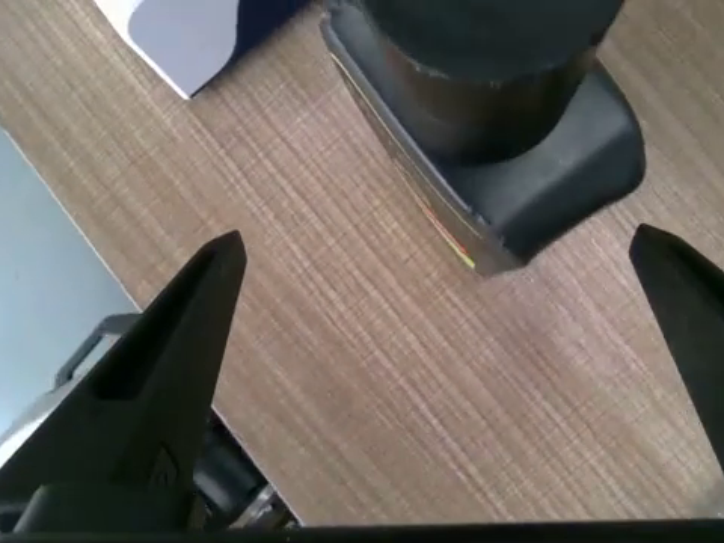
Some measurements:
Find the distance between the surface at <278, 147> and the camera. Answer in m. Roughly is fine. The depth is 0.20 meters.
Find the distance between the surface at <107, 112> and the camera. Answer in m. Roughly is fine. The depth is 0.22 meters.
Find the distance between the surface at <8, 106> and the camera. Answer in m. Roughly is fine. The depth is 0.22 meters.
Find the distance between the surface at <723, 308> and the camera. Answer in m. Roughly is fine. The depth is 0.09 meters.
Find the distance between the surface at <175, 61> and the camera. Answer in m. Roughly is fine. The depth is 0.20 meters.
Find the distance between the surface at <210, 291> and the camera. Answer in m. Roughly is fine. The depth is 0.11 meters.
